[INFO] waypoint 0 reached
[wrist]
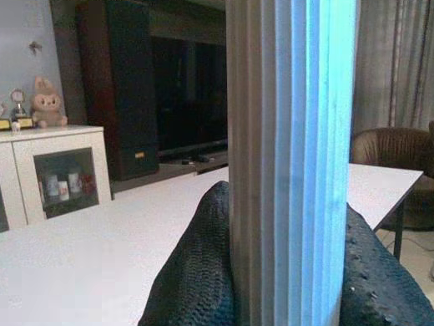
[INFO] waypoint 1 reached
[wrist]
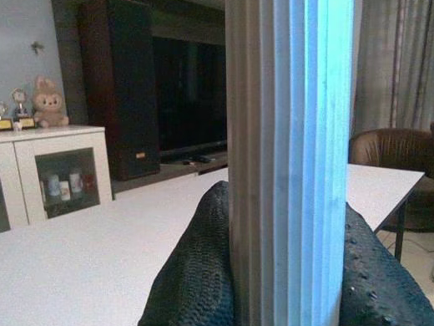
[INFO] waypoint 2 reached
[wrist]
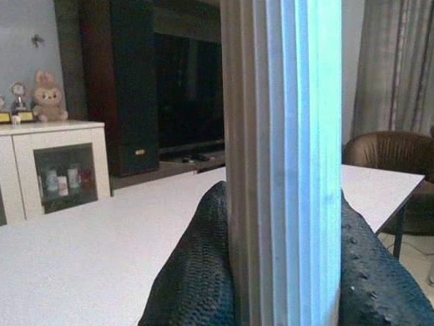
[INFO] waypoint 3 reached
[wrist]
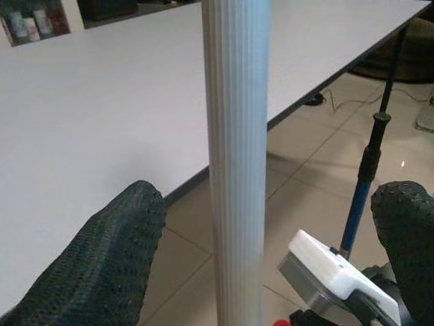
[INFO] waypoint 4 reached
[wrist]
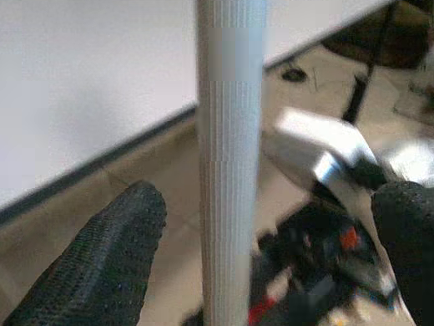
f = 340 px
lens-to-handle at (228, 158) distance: 10.2 cm
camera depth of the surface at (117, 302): 6.8 cm
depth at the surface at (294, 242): 18.6 cm
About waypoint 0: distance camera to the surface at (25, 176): 119.5 cm
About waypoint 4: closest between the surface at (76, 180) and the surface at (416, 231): The surface at (416, 231)
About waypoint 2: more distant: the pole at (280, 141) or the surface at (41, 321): The surface at (41, 321)
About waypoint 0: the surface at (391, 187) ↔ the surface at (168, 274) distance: 105.7 cm
